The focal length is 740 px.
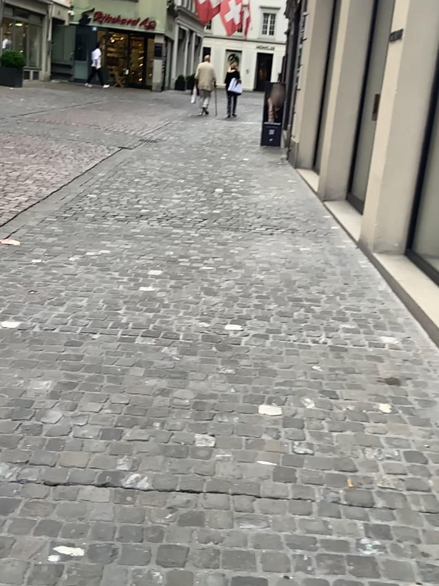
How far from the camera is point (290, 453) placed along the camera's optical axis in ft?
9.28

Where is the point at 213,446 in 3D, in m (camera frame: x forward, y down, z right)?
(2.85, 0.58, -0.02)

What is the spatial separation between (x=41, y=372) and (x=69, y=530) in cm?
123

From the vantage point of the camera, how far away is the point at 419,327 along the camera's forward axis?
4346 millimetres

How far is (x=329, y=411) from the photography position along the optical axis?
322 cm

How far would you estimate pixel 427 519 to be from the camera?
2.45 m

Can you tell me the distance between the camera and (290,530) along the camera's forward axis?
7.66ft

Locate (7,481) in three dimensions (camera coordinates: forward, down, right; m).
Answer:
(2.49, 0.62, -0.70)

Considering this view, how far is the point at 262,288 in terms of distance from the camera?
4.90m

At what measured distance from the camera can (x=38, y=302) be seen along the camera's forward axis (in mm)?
4326

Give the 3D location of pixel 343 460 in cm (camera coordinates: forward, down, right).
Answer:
(280, 63, 47)

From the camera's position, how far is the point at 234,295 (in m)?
4.72

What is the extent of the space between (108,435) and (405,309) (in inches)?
95.8

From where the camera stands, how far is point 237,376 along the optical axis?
3.52m
